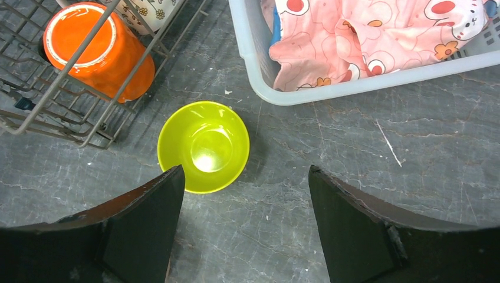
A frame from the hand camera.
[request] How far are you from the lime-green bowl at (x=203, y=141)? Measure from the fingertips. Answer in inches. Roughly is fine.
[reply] Approx. 8 inches.
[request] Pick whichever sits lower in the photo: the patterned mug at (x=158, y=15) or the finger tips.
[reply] The finger tips.
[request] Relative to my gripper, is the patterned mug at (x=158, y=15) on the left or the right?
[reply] Left.
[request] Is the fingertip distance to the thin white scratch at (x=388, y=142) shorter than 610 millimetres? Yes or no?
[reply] Yes.
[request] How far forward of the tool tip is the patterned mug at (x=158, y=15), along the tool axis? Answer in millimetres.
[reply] Approx. 242 millimetres.
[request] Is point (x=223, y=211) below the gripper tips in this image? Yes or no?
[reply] Yes.
